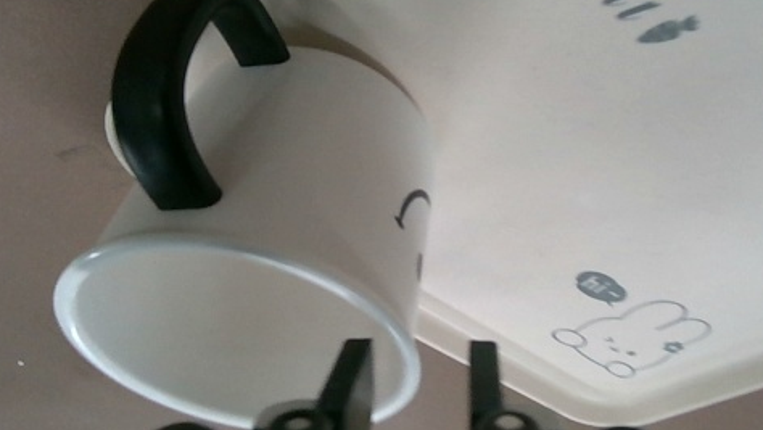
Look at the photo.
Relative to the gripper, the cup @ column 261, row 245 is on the left.
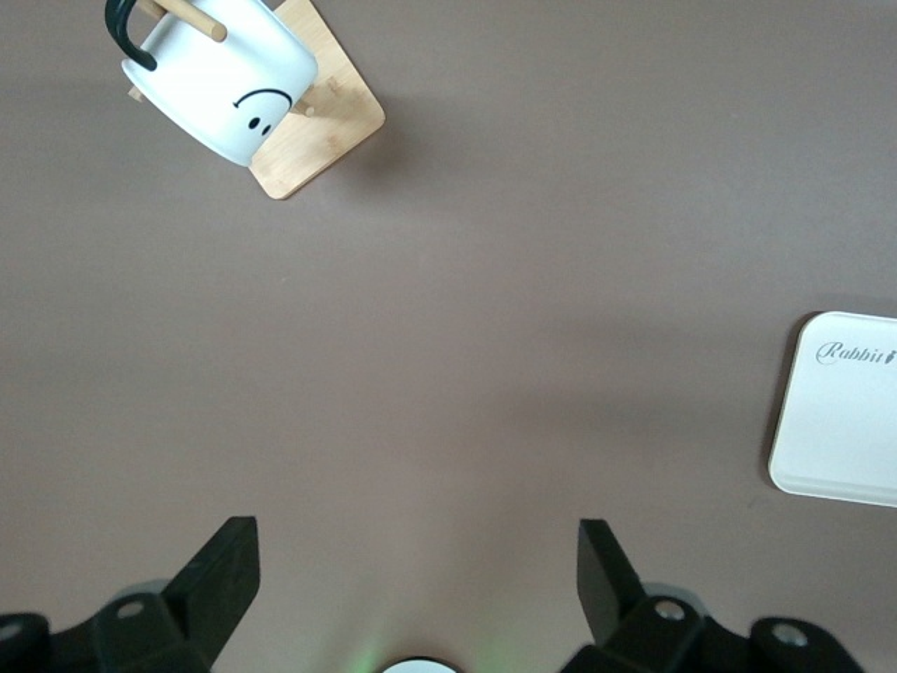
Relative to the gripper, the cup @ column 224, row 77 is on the left.
